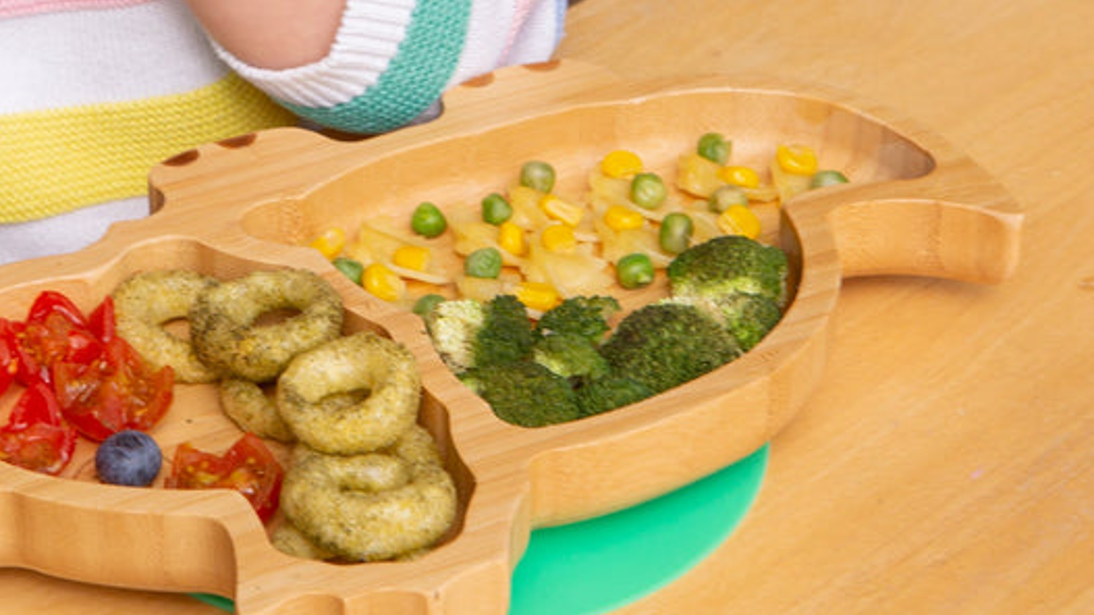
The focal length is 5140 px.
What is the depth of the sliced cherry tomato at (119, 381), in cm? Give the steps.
Edge pixels: (64, 416), (171, 371)
Actual size ~ 2.4 cm
Size in the image = sqrt((171 - 64)**2 + (416 - 371)**2) = 116 px
Depth = focal length * actual size / size in the image = 5140 * 2.4 / 116 = 106.3 cm
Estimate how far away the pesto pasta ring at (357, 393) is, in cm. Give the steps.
Edge pixels: (276, 393), (420, 393)
Actual size ~ 2.9 cm
Size in the image = 420 - 276 = 144 px
Depth = focal length * actual size / size in the image = 5140 * 2.9 / 144 = 103.5 cm
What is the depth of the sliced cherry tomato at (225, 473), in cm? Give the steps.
Edge pixels: (174, 451), (280, 491)
Actual size ~ 2.3 cm
Size in the image = sqrt((280 - 174)**2 + (491 - 451)**2) = 113 px
Depth = focal length * actual size / size in the image = 5140 * 2.3 / 113 = 104.6 cm
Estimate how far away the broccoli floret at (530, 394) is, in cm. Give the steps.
Edge pixels: (465, 378), (579, 418)
Actual size ~ 2.4 cm
Size in the image = sqrt((579 - 465)**2 + (418 - 378)**2) = 121 px
Depth = focal length * actual size / size in the image = 5140 * 2.4 / 121 = 102.0 cm
